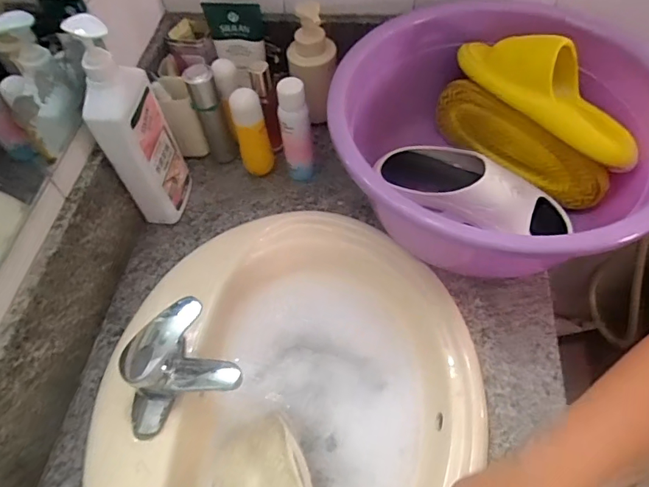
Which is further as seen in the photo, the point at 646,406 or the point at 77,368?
the point at 77,368

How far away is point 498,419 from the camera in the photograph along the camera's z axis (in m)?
0.552

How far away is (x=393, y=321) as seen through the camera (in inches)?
25.32

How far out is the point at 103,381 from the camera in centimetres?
60.1

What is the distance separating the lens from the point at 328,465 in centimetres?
58.8

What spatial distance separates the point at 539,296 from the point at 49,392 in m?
0.611

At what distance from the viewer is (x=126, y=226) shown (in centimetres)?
69.3

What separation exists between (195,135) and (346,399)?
47.1 centimetres

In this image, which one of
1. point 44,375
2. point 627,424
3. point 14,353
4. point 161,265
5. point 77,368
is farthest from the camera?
point 161,265

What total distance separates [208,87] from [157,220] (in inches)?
8.31

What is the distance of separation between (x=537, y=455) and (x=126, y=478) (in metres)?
0.423

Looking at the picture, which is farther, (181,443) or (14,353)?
(181,443)

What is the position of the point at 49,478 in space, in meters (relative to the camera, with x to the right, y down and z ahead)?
(-0.313, 0.267, 0.543)

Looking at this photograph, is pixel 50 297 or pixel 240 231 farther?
pixel 240 231

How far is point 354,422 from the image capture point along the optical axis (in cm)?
60.7

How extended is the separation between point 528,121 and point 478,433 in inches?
15.92

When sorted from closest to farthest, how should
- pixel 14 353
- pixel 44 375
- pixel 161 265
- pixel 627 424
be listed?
1. pixel 627 424
2. pixel 14 353
3. pixel 44 375
4. pixel 161 265

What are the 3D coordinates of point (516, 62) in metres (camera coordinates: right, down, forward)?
(0.253, -0.238, 0.628)

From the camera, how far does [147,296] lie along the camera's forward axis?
0.669 meters

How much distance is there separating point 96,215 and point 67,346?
0.543 ft

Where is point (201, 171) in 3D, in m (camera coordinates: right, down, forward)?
(-0.205, -0.120, 0.795)

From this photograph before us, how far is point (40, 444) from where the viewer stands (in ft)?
1.741

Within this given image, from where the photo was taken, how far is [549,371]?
1.898 feet
